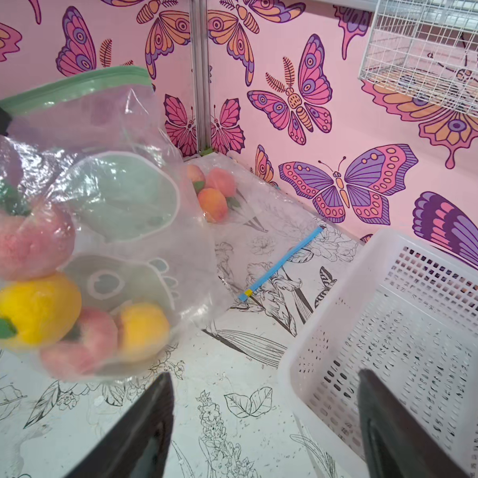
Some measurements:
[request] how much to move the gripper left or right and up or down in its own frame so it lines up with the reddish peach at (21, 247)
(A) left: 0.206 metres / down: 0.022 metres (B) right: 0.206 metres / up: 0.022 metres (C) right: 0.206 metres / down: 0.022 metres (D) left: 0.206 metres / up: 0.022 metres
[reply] A
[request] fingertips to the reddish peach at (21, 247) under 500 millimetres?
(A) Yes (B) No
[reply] A
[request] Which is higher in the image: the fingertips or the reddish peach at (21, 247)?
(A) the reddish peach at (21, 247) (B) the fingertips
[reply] A
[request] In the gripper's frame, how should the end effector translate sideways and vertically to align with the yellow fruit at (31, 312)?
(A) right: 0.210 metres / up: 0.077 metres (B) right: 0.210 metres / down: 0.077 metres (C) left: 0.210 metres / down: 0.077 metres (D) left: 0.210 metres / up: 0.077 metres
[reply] C
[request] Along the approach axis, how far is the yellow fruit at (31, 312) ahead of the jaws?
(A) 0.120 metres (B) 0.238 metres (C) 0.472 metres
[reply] A
